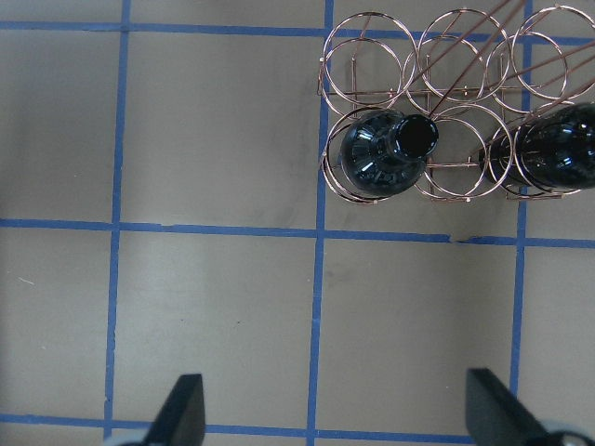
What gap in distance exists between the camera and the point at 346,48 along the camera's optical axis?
510 millimetres

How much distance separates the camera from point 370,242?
51.1 centimetres

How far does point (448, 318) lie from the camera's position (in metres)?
0.510

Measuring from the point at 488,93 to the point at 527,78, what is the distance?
51 millimetres

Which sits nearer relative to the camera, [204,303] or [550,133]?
[550,133]

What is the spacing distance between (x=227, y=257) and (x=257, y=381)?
0.501 feet

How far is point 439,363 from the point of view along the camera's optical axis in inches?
20.11

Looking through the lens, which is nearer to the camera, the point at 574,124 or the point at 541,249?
the point at 574,124

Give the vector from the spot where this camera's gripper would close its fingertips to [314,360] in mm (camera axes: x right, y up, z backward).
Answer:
(3, -107, -353)

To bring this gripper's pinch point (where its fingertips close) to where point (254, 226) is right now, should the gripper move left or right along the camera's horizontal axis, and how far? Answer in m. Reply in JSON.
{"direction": "left", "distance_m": 0.069}

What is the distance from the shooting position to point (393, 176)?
34.2 cm

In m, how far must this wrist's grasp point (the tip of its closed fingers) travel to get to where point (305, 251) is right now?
0.353

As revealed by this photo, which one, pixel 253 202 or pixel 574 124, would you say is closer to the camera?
pixel 574 124

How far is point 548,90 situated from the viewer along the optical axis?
508 millimetres

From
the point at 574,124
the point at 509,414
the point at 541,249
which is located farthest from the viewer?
the point at 541,249

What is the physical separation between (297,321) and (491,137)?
302 millimetres

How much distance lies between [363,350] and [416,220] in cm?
16.7

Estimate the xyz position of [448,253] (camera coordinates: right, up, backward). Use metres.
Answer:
(0.172, -0.039, -0.509)

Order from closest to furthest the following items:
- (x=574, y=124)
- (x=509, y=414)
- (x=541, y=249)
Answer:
(x=509, y=414) → (x=574, y=124) → (x=541, y=249)

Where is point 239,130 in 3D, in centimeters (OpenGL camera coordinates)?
(-7.6, 10.7, -51.2)

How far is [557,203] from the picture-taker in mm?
507

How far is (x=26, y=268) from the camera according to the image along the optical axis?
517mm

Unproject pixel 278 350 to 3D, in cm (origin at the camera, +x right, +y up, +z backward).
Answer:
(-3.0, -15.6, -51.4)

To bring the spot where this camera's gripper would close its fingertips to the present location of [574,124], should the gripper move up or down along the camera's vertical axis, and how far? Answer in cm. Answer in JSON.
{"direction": "up", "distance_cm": 13.6}

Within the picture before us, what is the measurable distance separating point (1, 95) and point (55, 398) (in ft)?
1.223

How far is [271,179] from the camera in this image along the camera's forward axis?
512 millimetres

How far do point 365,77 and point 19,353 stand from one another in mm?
534
